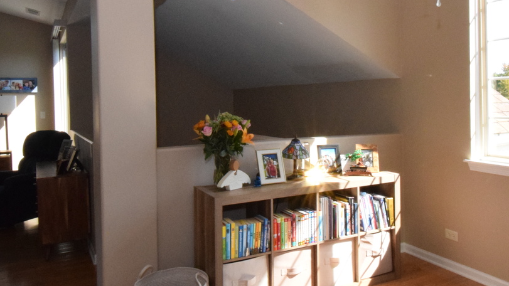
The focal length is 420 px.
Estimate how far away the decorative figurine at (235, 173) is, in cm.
272.1
